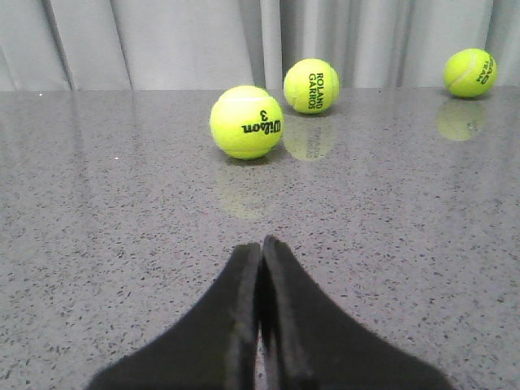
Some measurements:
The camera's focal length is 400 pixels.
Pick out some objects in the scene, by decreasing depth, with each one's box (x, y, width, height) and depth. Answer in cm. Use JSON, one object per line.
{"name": "yellow tennis ball", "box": [444, 48, 53, 50], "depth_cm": 52.3}
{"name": "yellow tennis ball", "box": [284, 58, 56, 56], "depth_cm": 46.9}
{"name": "yellow tennis ball", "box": [210, 85, 74, 74], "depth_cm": 34.2}

